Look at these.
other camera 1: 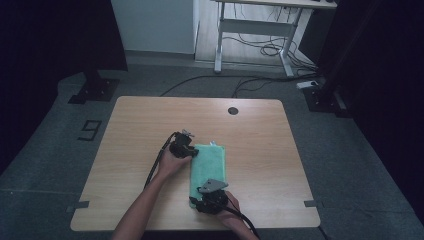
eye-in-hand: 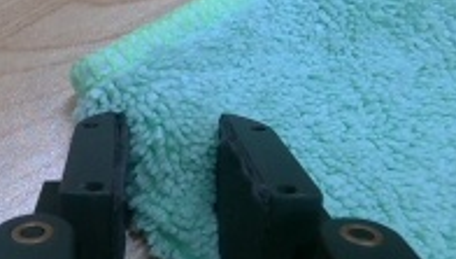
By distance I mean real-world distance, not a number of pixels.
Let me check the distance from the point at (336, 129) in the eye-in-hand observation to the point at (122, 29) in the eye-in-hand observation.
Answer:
about 5.6 cm
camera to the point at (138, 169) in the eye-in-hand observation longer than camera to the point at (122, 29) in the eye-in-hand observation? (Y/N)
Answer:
N
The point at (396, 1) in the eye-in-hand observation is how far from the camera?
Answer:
about 13.1 cm
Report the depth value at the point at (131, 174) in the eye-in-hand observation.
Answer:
about 9.6 cm
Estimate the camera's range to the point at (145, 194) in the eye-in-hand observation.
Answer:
about 9.6 cm
